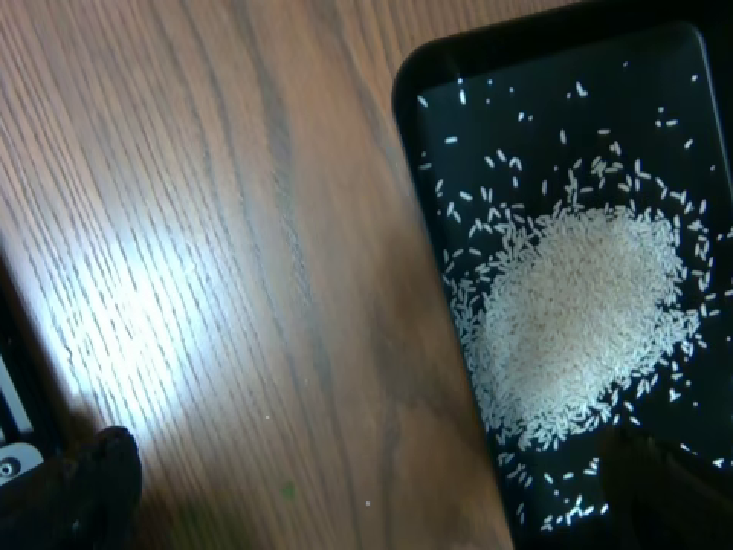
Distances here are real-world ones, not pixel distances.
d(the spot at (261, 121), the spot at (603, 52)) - 176mm
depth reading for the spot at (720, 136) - 260mm
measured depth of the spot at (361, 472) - 260mm
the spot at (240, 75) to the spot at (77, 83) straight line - 76mm
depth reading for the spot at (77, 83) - 231mm
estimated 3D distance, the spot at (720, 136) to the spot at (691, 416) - 152mm
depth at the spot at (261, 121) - 240mm
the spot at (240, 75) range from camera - 237mm
